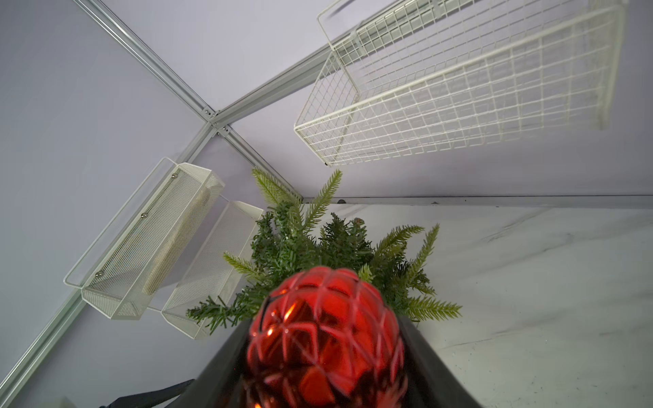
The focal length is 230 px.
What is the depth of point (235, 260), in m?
0.327
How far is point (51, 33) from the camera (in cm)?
47.1
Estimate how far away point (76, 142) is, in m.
0.494
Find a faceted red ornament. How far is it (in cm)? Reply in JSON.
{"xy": [325, 349], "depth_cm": 6.3}
